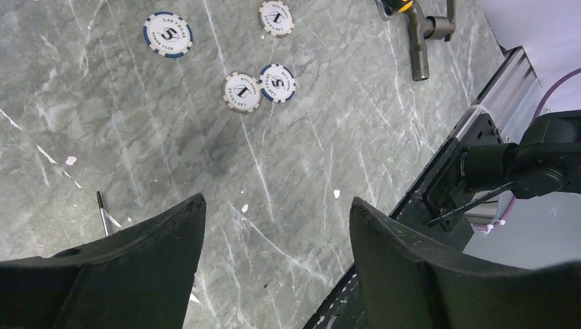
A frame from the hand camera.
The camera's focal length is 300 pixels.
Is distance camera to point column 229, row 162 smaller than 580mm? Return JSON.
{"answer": true}
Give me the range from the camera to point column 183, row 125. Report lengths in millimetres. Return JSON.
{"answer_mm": 259}
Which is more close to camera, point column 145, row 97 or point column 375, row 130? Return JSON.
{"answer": "point column 145, row 97"}
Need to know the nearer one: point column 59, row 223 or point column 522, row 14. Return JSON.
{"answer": "point column 59, row 223"}
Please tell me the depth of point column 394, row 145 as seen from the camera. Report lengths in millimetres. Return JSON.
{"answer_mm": 375}
